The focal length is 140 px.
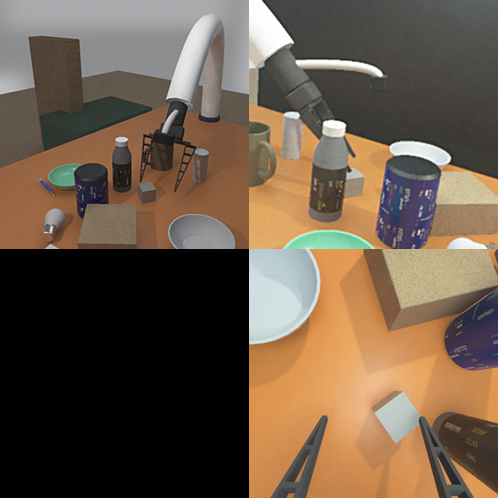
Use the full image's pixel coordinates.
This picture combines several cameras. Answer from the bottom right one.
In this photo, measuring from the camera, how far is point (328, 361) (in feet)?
0.548

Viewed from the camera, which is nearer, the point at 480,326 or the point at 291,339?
the point at 480,326

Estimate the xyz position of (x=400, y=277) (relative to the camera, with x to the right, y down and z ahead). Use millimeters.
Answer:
(24, -86, 129)

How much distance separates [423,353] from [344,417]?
12.3 centimetres

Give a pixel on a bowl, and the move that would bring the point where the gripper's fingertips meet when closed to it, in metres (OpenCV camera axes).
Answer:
[259, 293], offset (-0.131, -0.132, 0.036)

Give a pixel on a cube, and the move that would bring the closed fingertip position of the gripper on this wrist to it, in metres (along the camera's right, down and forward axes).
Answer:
(397, 415), offset (0.023, 0.000, 0.008)

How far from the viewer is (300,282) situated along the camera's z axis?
16.5 cm

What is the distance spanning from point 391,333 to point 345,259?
0.112 m

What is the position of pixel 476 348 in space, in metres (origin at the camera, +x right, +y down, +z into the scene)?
(0.101, -0.024, 0.139)

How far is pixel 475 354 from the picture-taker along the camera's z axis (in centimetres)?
14.6

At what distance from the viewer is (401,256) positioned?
0.131 meters

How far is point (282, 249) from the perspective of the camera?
0.152 meters

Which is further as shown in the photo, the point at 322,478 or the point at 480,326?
the point at 322,478

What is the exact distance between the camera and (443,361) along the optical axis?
183mm

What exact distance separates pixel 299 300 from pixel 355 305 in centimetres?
6.6

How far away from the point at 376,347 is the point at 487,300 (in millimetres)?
113

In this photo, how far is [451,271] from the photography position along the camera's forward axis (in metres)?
0.135

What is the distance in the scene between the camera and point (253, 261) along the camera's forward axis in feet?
0.513

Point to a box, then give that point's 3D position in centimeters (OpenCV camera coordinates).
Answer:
(428,282), at (5.1, -8.3, 13.1)

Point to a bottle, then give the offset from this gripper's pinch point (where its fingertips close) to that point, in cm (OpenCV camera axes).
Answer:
(491, 453), offset (8.0, 1.4, -2.9)
